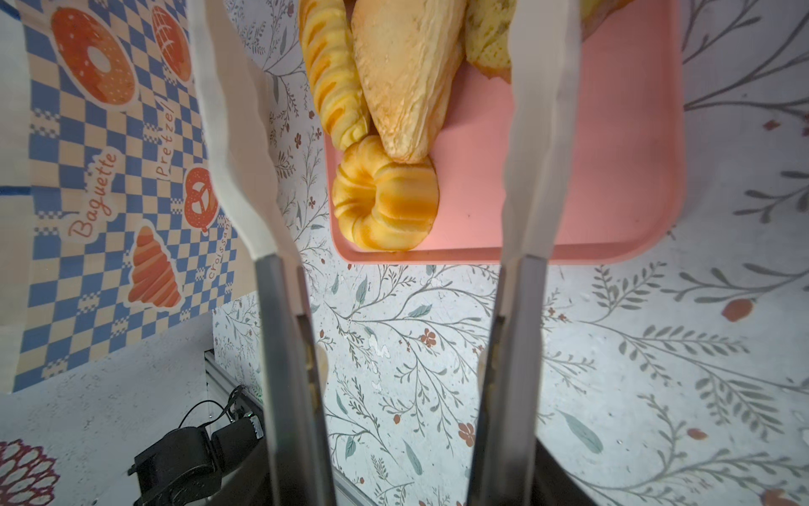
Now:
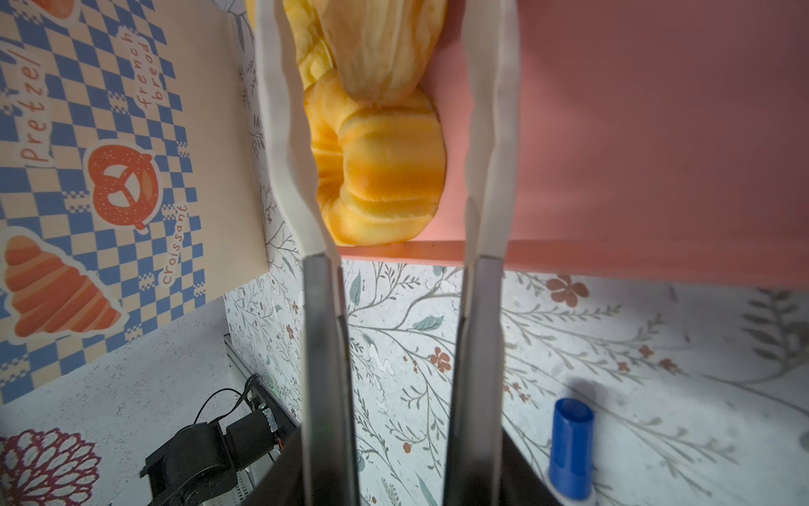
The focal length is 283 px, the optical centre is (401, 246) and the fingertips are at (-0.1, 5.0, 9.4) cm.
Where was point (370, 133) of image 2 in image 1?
[396, 177]
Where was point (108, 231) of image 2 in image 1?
[187, 230]
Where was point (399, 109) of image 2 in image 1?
[415, 164]
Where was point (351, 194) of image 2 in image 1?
[380, 213]
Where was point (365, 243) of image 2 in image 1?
[384, 248]
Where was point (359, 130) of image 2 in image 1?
[390, 175]
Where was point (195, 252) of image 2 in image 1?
[231, 256]
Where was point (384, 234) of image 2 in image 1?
[397, 242]
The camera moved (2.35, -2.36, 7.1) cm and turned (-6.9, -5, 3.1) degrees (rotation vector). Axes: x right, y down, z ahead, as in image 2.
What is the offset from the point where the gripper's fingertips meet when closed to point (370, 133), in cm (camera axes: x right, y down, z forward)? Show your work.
Match in image 1: (396, 177)
Lens distortion: small
Corrected for the turn = (396, 177) rotated by (6.9, 5, -3.1) degrees = (416, 139)
Parallax in x = 416 - 370 = 46 px
Pixels from centre = 416 - 401 = 15 px
Depth = (focal length * move right - pixels from centre * move ahead) / parallax = (283 * 2.35 - 15 * 7.1) / 46 = (665.05 - 106.5) / 46 = 558.55 / 46 = 12.1 cm
Right of the camera: about -1.4 cm
Down from the camera: about -4.5 cm
Offset = (right, down, depth) - fingertips = (-1.4, -4.5, 12.1) - (-0.1, 5.0, 9.4) = (-1.3, -9.5, 2.7) cm
Between the fingers? no
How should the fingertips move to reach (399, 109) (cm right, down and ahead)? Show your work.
Match in image 1: (415, 164)
Lens distortion: small
Corrected for the turn = (415, 164) rotated by (6.9, 5, -3.1) degrees = (435, 123)
Parallax in x = 435 - 399 = 36 px
Pixels from centre = 435 - 401 = 34 px
Depth = (focal length * move right - pixels from centre * move ahead) / parallax = (283 * 2.35 - 34 * 7.1) / 36 = (665.05 - 241.4) / 36 = 423.65 / 36 = 11.8 cm
Right of the camera: about -0.1 cm
Down from the camera: about -5.3 cm
Offset = (right, down, depth) - fingertips = (-0.1, -5.3, 11.8) - (-0.1, 5.0, 9.4) = (0.0, -10.3, 2.4) cm
Between the fingers? no
